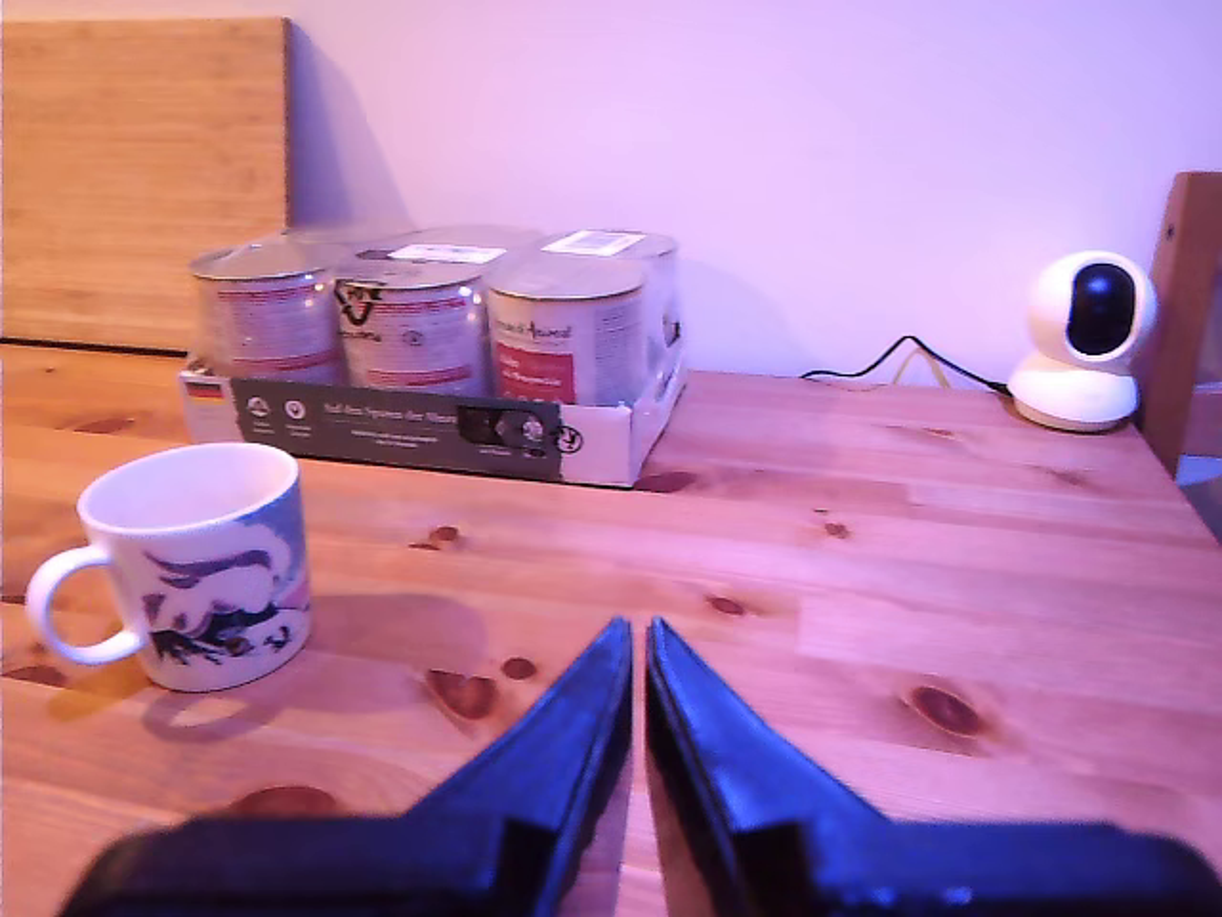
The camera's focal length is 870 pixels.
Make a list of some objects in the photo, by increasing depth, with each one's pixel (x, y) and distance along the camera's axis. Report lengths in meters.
- white mug: [203, 547], 0.346 m
- wooden board: [955, 604], 0.438 m
- tin can: [564, 327], 0.512 m
- tin can: [403, 325], 0.541 m
- cardboard tray: [489, 436], 0.560 m
- tin can: [266, 304], 0.560 m
- wooden board: [1184, 270], 0.612 m
- tin can: [657, 253], 0.613 m
- white security camera: [1091, 312], 0.630 m
- wooden board: [134, 149], 0.772 m

